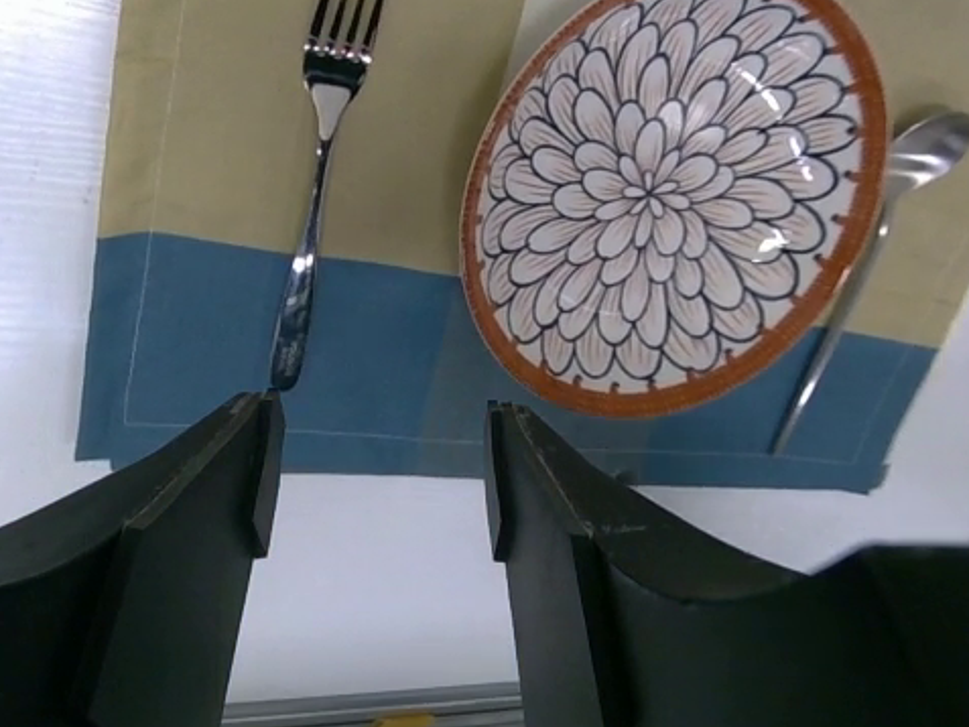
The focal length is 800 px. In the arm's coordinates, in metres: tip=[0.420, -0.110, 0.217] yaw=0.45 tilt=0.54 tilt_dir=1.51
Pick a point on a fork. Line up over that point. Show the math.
Fork: at (336, 63)
Going straight down, the gripper lands at: (261, 174)
Offset right in the picture ≈ 0.032 m
Offset up in the picture ≈ 0.042 m
Picture right, in the arm's axes = (cos(yaw), sin(yaw)) = (cos(0.45), sin(0.45)) = (0.900, 0.435)
Picture up, in the arm's axes = (-sin(yaw), cos(yaw)) = (-0.435, 0.900)
Move = offset right × picture right + offset up × picture up = 0.032 × (0.900, 0.435) + 0.042 × (-0.435, 0.900) = (0.011, 0.052) m
Target = tip + move = (0.420, -0.110) + (0.011, 0.052) = (0.431, -0.058) m
Distance to move = √(0.011² + 0.052²) = 0.053 m
Already lined up (within 0.02 m)? 0.053 ≥ 0.02, so no
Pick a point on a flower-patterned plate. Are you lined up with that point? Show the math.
Flower-patterned plate: at (679, 171)
Going straight down, the gripper lands at: (261, 174)
Offset right in the picture ≈ 0.191 m
Offset up in the picture ≈ -0.009 m
Picture right, in the arm's axes = (cos(yaw), sin(yaw)) = (cos(0.45), sin(0.45)) = (0.900, 0.435)
Picture up, in the arm's axes = (-sin(yaw), cos(yaw)) = (-0.435, 0.900)
Move = offset right × picture right + offset up × picture up = 0.191 × (0.900, 0.435) + (-0.009) × (-0.435, 0.900) = (0.176, 0.075) m
Target = tip + move = (0.420, -0.110) + (0.176, 0.075) = (0.596, -0.035) m
Distance to move = √(0.176² + 0.075²) = 0.191 m
Lined up (within 0.02 m)? 0.191 ≥ 0.02, so no
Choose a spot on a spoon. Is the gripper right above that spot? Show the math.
Spoon: at (931, 147)
Going straight down, the gripper lands at: (261, 174)
Offset right in the picture ≈ 0.328 m
Offset up in the picture ≈ -0.002 m
Picture right, in the arm's axes = (cos(yaw), sin(yaw)) = (cos(0.45), sin(0.45)) = (0.900, 0.435)
Picture up, in the arm's axes = (-sin(yaw), cos(yaw)) = (-0.435, 0.900)
Move = offset right × picture right + offset up × picture up = 0.328 × (0.900, 0.435) + (-0.002) × (-0.435, 0.900) = (0.296, 0.141) m
Target = tip + move = (0.420, -0.110) + (0.296, 0.141) = (0.716, 0.031) m
Distance to move = √(0.296² + 0.141²) = 0.328 m
Lined up (within 0.02 m)? 0.328 ≥ 0.02, so no
